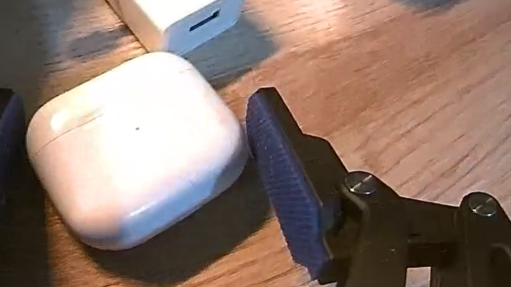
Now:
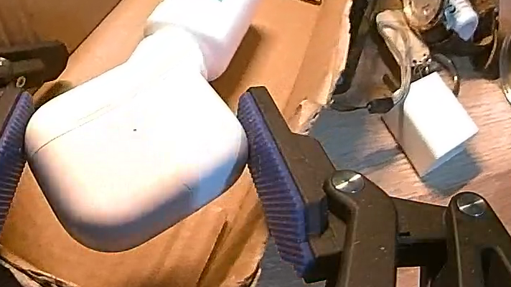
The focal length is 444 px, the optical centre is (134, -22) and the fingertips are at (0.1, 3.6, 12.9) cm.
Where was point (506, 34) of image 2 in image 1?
out of view
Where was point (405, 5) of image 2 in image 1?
out of view
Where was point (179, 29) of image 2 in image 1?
out of view
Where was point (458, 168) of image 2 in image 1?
[234, 47]
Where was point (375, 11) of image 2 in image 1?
out of view
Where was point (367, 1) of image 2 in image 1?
out of view
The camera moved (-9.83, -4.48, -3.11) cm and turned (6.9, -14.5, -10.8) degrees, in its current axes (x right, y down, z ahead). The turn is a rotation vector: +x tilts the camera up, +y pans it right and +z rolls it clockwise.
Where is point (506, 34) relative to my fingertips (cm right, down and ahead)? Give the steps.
Match in image 1: out of view, so can't triangulate
Estimated depth: about 19.6 cm
Right of the camera: about 22.4 cm
Down from the camera: about 3.3 cm
Offset = (right, down, depth) - fingertips = (22.4, 3.3, 19.6) - (0.1, 3.6, 12.9) = (22.3, -0.3, 6.7) cm
If I closed now, would that point be between the fingertips? no
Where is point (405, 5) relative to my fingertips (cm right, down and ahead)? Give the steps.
Match in image 1: out of view, so can't triangulate
Estimated depth: about 23.1 cm
Right of the camera: about 16.3 cm
Down from the camera: about 1.6 cm
Offset = (right, down, depth) - fingertips = (16.3, 1.6, 23.1) - (0.1, 3.6, 12.9) = (16.2, -2.0, 10.2) cm
If I closed now, would that point be between the fingertips? no
